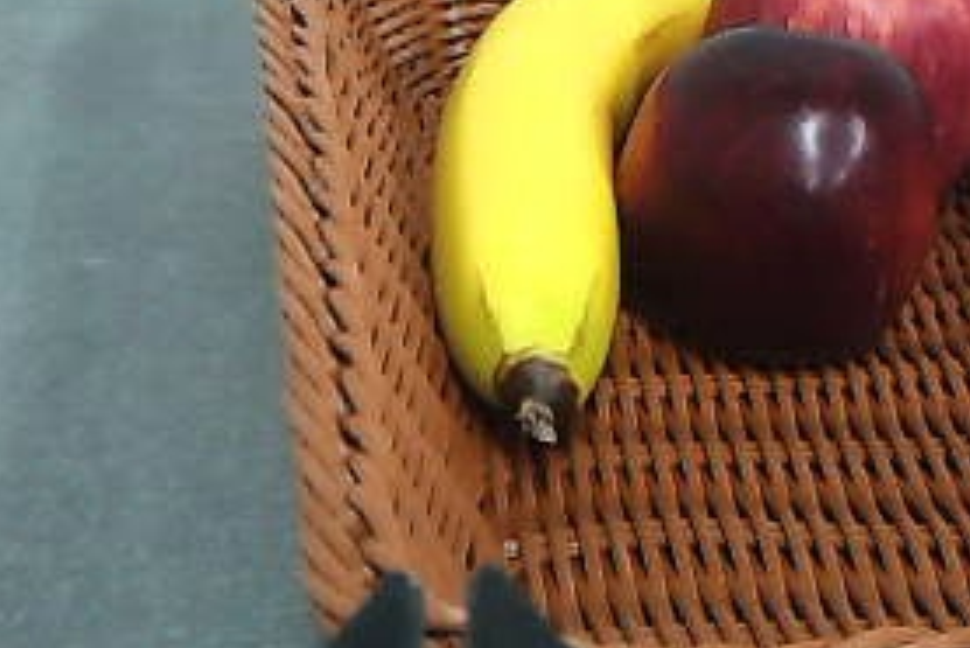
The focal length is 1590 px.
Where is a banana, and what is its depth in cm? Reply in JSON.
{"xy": [527, 253], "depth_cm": 29.8}
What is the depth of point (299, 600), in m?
0.29
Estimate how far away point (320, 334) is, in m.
0.24
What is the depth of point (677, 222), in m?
0.31
